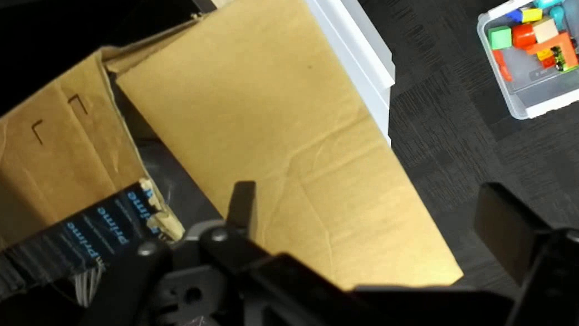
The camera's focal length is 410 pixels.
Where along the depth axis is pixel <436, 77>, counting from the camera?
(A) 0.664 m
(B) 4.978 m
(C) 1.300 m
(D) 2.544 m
C
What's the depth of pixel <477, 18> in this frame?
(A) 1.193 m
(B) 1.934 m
A
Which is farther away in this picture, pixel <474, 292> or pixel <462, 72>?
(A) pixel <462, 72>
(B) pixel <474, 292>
A
